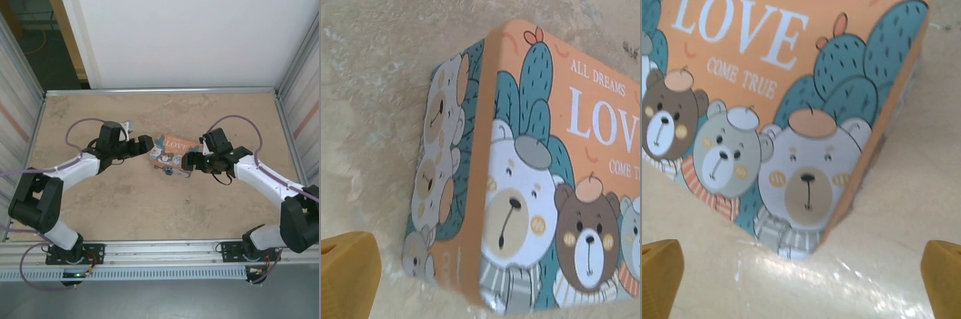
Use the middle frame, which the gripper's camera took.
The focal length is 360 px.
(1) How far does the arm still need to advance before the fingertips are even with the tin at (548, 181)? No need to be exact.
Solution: 6 centimeters
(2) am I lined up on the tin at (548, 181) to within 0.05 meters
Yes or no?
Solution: yes
